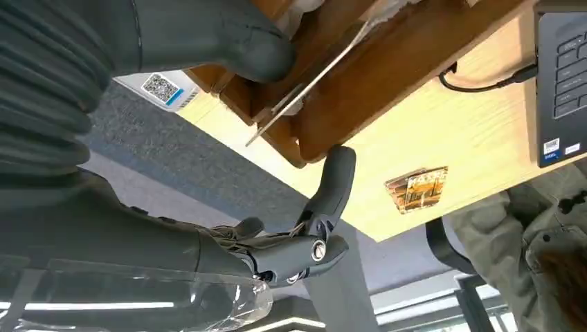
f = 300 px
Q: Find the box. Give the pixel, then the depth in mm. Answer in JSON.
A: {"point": [387, 77], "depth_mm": 132}
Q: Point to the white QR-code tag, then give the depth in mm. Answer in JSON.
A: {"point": [160, 86], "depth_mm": 233}
